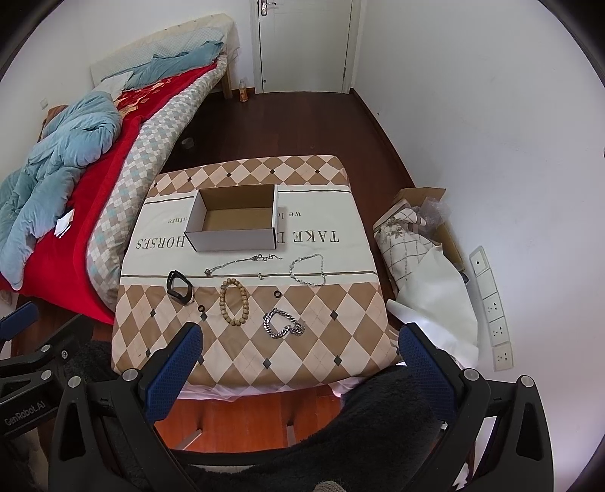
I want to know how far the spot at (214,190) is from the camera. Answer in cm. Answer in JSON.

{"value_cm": 47.8}

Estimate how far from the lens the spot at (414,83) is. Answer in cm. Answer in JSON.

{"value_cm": 88.2}

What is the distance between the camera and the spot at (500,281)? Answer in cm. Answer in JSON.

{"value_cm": 56.3}

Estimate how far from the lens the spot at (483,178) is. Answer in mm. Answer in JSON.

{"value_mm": 607}

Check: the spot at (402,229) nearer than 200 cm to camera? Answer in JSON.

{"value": true}

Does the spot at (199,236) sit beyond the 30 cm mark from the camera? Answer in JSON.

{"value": true}

